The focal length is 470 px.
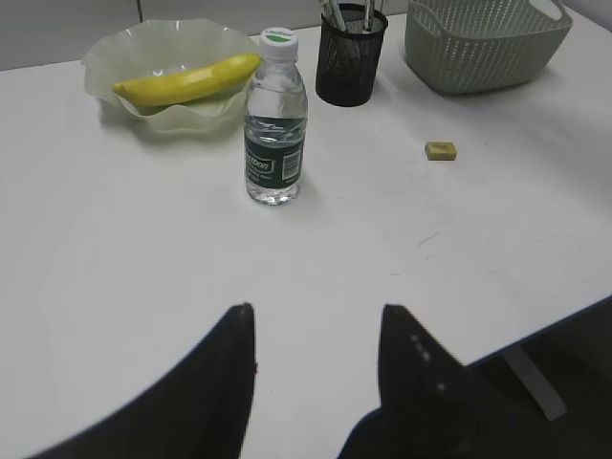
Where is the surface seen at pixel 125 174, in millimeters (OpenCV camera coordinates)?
(-194, -39, 507)

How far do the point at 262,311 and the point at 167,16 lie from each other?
18.54 inches

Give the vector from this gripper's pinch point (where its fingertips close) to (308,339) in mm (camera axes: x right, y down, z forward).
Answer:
(0, 75, 270)

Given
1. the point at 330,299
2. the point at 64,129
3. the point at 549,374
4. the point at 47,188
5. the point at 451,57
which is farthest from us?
the point at 549,374

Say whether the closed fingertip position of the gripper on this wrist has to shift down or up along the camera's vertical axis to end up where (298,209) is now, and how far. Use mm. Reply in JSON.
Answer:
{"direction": "up", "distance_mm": 33}

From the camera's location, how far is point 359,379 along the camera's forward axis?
37.0 cm

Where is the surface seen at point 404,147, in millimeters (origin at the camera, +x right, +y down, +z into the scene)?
(121, -78, 576)

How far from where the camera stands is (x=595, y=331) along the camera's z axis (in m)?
1.181

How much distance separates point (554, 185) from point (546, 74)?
26.7cm

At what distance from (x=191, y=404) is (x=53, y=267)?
40.2cm

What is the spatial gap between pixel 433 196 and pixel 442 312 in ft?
0.488

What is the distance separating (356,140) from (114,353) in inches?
14.10

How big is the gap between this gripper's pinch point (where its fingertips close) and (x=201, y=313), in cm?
29.8

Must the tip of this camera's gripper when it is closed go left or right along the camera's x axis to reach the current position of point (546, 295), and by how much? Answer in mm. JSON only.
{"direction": "right", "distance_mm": 221}

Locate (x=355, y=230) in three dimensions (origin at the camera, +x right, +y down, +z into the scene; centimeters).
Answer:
(5.0, 2.0, 47.7)

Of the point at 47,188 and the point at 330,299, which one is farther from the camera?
the point at 47,188

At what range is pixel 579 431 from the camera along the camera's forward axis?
1.085 meters

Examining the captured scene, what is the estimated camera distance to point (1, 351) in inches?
14.31

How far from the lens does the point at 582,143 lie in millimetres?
609

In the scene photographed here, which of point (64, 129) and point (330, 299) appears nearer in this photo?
point (330, 299)

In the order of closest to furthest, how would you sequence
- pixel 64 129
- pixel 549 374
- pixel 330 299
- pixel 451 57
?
pixel 330 299 → pixel 64 129 → pixel 451 57 → pixel 549 374

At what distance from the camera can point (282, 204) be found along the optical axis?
495 millimetres

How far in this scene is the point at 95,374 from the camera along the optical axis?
14.04 inches

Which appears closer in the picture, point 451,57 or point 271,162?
point 271,162

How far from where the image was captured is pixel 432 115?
629 millimetres

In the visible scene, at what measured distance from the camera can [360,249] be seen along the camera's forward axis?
461 mm

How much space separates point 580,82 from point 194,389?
803 millimetres
